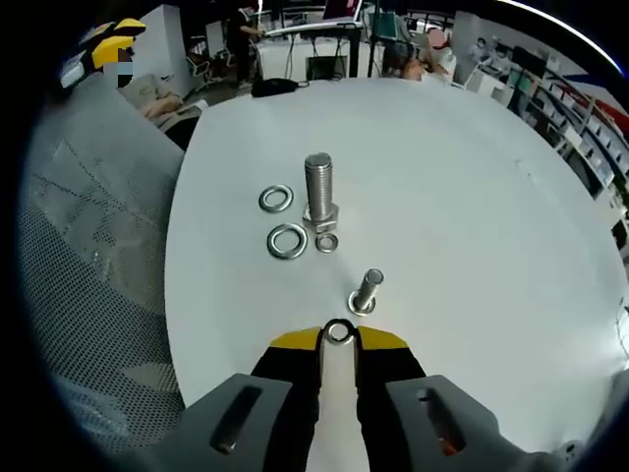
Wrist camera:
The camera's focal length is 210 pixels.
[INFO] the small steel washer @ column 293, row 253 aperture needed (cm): 4
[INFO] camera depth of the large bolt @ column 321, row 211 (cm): 17
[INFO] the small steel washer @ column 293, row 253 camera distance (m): 0.17
